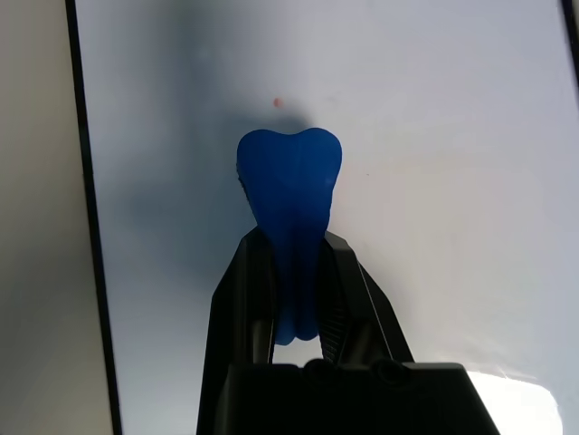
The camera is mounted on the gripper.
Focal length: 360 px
Operator: Find the distance between the blue eraser near (290, 177) and the camera.
Robot: Approximately 128mm
Operator: what is distance of the surface at (133, 126) to the camera
Robot: Approximately 177mm
Operator: What's the depth of the surface at (210, 256) in this frame?
Robot: Approximately 182mm
Operator: Is the surface at (492, 307) nearer to the camera than the surface at (282, 304), or the other way round?
Robot: The surface at (282, 304)
Operator: How far away does the surface at (152, 347) sit from the point where this was shot?
Robot: Approximately 183mm
